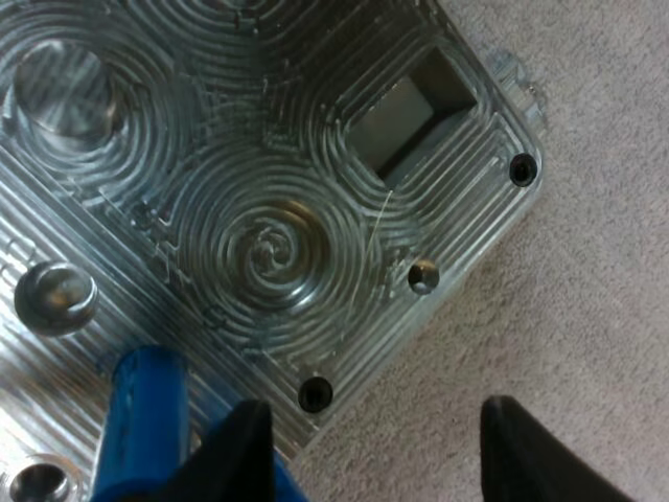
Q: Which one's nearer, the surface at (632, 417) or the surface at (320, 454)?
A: surface at (320, 454)
